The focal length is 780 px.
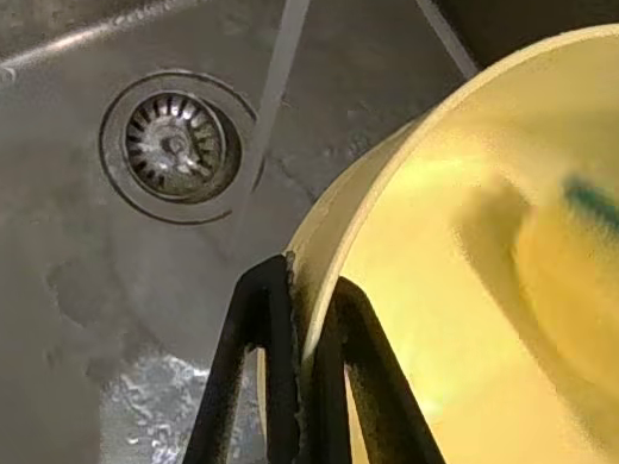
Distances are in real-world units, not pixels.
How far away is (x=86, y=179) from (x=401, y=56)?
0.861 ft

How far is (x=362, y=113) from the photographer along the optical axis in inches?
24.00

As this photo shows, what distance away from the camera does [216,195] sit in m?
0.558

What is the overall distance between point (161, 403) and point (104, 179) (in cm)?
16.4

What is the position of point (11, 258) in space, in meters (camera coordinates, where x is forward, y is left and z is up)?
(0.504, 0.199, -0.017)

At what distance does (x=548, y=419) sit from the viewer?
0.201 metres

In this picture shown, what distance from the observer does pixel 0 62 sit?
0.550 meters

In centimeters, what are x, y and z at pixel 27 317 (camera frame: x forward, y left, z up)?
(49.2, 18.4, -5.5)

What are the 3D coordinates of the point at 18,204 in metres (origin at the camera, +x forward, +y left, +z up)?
(0.520, 0.198, 0.020)

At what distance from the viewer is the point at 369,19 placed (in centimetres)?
63.8

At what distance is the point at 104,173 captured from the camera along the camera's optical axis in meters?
0.544

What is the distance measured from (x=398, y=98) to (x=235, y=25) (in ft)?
0.445

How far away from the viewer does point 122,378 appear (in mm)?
491

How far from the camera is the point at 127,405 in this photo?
0.485 metres

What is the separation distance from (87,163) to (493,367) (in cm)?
40.5

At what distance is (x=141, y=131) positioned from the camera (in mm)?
563
